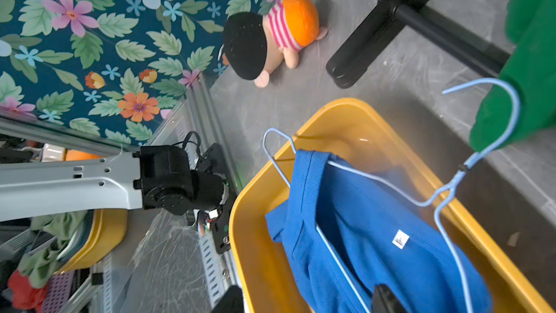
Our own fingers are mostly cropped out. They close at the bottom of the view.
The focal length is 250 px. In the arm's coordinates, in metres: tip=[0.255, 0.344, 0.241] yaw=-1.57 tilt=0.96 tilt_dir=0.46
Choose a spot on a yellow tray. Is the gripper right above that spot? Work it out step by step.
Yellow tray: pixel (347, 131)
Where the gripper would land: (411, 274)
Offset right in the image ~ -0.057 m
Offset up in the image ~ 0.161 m
Image right, in the arm's axes = (cos(yaw), sin(yaw)) = (cos(-1.57), sin(-1.57)) = (0.001, -1.000)
Image up, in the arm's axes = (-sin(yaw), cos(yaw)) = (1.000, 0.001)
Move = offset right * image right + offset up * image up = -0.057 * (0.001, -1.000) + 0.161 * (1.000, 0.001) = (0.161, 0.057) m
New position = tip + move = (0.255, 0.344) + (0.161, 0.057) = (0.416, 0.401) m
Distance to move = sqrt(0.161**2 + 0.057**2) = 0.171 m
Lined up (within 0.02 m)? 0.171 >= 0.02, so no
